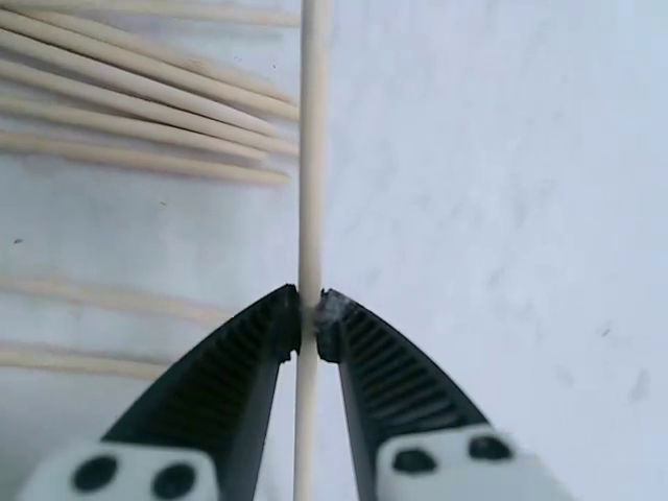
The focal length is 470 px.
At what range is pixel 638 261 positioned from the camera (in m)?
0.22

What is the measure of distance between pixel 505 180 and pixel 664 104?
8.9 centimetres

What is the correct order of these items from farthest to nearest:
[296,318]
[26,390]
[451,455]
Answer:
[26,390] → [296,318] → [451,455]

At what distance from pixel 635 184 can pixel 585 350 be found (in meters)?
0.08

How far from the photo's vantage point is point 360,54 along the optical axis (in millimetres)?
193

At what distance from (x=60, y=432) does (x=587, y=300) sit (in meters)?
0.23

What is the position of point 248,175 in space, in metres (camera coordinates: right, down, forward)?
(-0.031, -0.027, 0.187)

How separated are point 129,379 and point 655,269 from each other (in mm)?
238

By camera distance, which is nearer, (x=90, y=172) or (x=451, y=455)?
(x=451, y=455)

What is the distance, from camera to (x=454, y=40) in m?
0.20

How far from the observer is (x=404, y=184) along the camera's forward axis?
19.9 centimetres

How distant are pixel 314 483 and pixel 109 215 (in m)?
0.14

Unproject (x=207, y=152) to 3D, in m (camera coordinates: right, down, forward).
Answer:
(-0.047, -0.035, 0.183)

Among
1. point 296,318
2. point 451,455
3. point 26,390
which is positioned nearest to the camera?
point 451,455

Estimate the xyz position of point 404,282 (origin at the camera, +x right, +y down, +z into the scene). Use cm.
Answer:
(3.2, 1.6, 20.1)

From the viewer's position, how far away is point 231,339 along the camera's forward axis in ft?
0.37

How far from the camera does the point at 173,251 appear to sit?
7.17 inches

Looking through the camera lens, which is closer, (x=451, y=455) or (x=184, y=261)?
(x=451, y=455)

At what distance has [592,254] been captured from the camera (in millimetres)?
218

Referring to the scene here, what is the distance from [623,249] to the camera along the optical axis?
221mm

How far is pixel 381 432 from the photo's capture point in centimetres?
8.7

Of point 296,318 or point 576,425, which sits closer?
point 296,318

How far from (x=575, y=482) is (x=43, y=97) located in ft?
0.91
